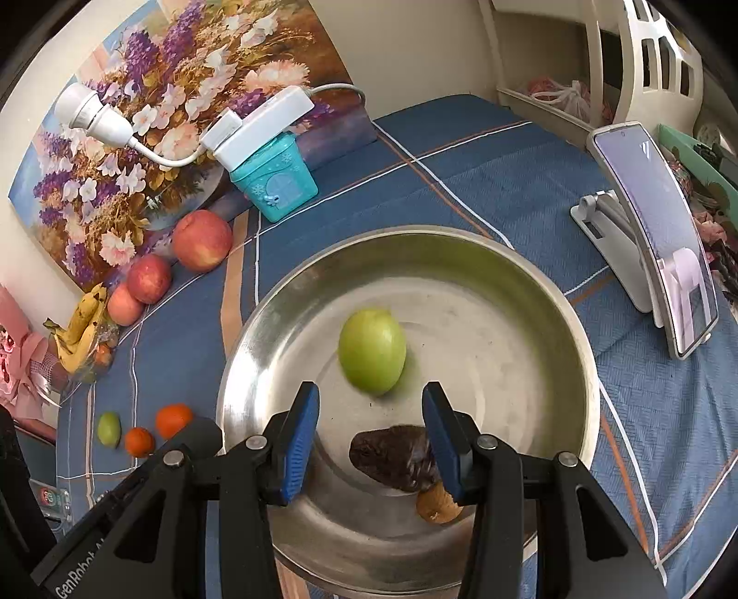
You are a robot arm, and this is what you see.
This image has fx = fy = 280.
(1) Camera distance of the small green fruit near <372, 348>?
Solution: I'd estimate 15.3 centimetres.
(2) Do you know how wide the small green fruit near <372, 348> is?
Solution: The small green fruit near <372, 348>: about 3.9 centimetres.
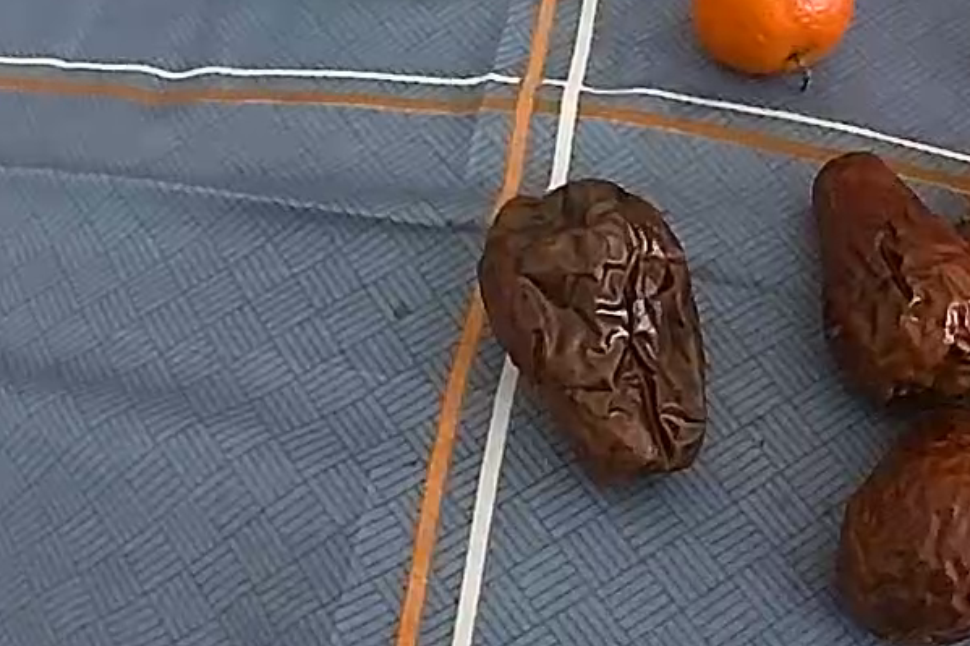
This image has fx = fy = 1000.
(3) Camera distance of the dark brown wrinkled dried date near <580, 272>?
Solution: I'd estimate 16.8 centimetres.
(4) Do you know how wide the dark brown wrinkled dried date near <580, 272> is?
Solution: The dark brown wrinkled dried date near <580, 272>: about 3.5 centimetres.
